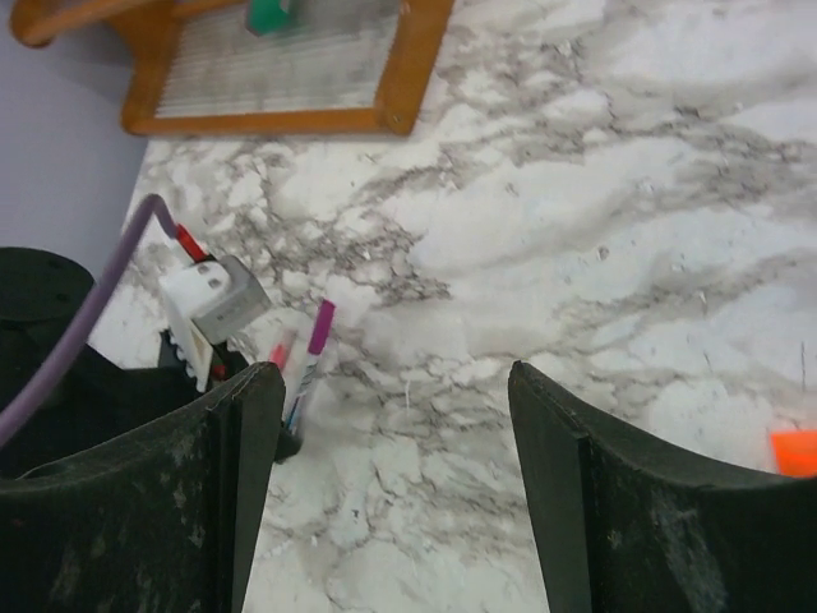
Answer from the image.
[request] Would the camera flash's light be stronger by the time it reached the orange cap at pixel (795, 446) than at the magenta-purple cap at pixel (322, 328)?
[reply] yes
[request] A time-of-flight sensor at the camera times light round trips. Which gives the longer round trip: the orange cap at pixel (795, 446) or the magenta-purple cap at pixel (322, 328)?
[reply] the magenta-purple cap
[request] Which half of the frame is the worse place to drop a tool that must not touch the orange cap at pixel (795, 446), left or right?
[reply] right
[request] Is the orange cap at pixel (795, 446) neither right of the centre nor in the exact middle of the photo?
[reply] no
[request] Which of the magenta-purple cap at pixel (322, 328) or the orange cap at pixel (795, 446) has the larger y coordinate if y increases downward in the image?
[reply] the orange cap
